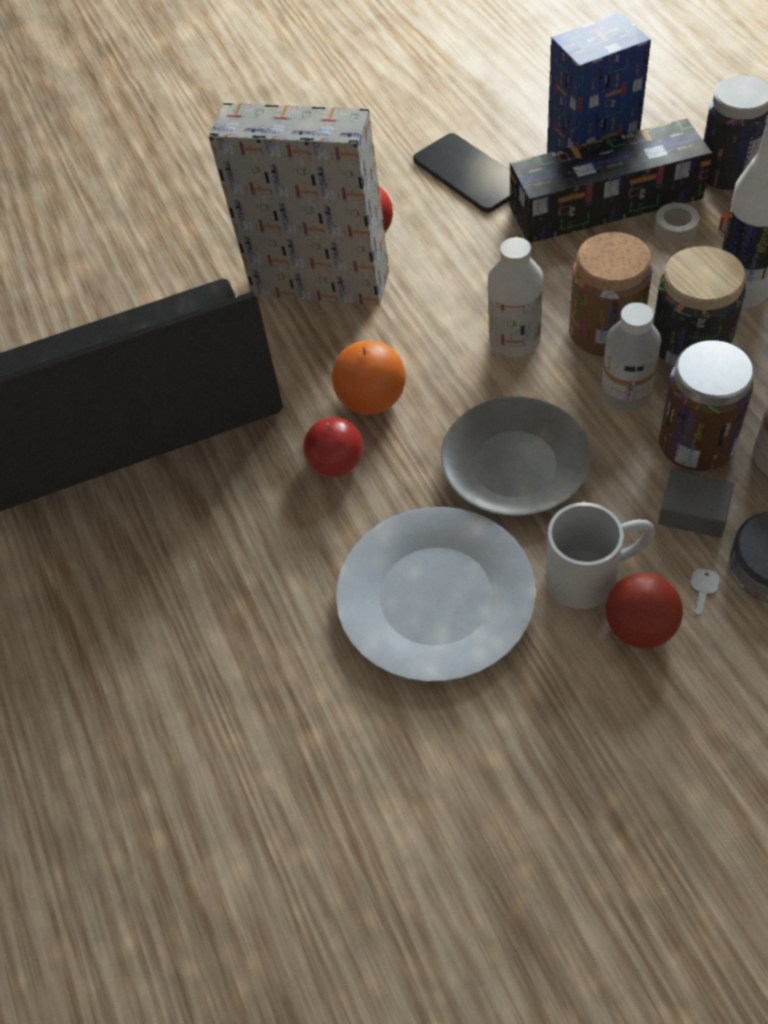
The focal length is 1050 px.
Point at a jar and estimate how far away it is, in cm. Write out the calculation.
Position in the image: (706, 405)
Edge pixels: (694, 470), (719, 342)
Apparent size = √((719 − 694)² + (470 − 342)²) = 130 px
Real size ≈ 12.9 cm
Depth = focal length × real size / apparent size = 1050 × 12.9 / 130 = 104.2 cm
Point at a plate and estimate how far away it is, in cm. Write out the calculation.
Position in the image: (515, 455)
Edge pixels: (441, 456), (589, 456)
Apparent size = 589 − 441 = 148 px
Real size ≈ 14.7 cm
Depth = focal length × real size / apparent size = 1050 × 14.7 / 148 = 104.3 cm
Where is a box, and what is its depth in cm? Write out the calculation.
Position in the image: (596, 82)
Edge pixels: (549, 81), (645, 84)
Apparent size = √((645 − 549)² + (84 − 81)²) = 96 px
Real size ≈ 11.0 cm
Depth = focal length × real size / apparent size = 1050 × 11.0 / 96 = 120.3 cm
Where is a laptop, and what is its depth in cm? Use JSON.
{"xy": [131, 389], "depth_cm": 100.3}
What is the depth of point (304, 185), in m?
1.091
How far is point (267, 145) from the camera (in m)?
1.057
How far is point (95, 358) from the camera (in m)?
0.942
